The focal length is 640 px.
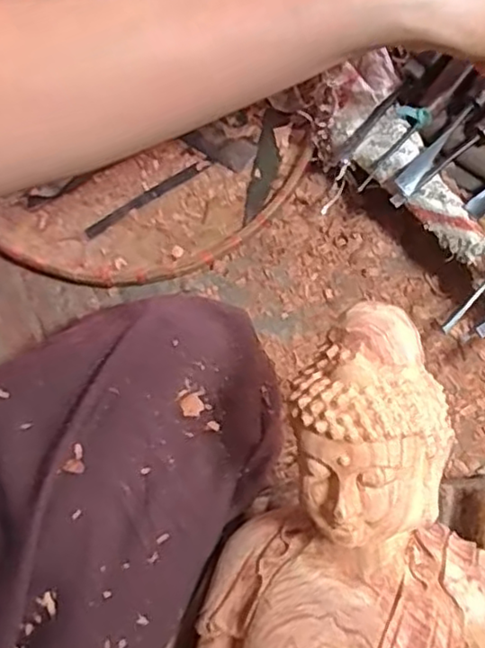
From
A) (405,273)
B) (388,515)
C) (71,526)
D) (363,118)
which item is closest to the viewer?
(388,515)

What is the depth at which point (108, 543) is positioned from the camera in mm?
317

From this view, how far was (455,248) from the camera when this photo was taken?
38.3cm

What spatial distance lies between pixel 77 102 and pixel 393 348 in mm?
155

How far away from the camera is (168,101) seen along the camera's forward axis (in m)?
0.270

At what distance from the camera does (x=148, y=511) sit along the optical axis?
31.7cm

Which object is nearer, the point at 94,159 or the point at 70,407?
the point at 94,159

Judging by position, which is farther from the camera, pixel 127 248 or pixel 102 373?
pixel 127 248

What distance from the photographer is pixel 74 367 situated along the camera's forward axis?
0.354m

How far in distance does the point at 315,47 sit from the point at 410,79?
0.490 ft

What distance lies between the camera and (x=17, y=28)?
9.63 inches

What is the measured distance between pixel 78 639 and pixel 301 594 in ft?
0.367

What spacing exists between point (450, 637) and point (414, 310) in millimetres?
236

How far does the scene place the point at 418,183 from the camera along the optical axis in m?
0.380

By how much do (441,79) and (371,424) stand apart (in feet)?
0.834

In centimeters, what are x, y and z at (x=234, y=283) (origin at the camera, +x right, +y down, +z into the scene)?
(-0.3, -3.0, 46.5)

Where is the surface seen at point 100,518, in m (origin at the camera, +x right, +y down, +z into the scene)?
(-0.064, 0.090, 0.319)

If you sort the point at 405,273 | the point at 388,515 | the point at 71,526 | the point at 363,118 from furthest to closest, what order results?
the point at 405,273 > the point at 363,118 > the point at 71,526 > the point at 388,515

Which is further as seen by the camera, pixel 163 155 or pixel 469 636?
pixel 163 155

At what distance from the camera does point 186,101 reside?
0.897ft

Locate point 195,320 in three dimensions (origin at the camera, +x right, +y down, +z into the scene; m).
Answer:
(-0.023, -0.002, 0.361)

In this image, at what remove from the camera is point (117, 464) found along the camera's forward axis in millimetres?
325

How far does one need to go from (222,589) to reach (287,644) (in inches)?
1.77
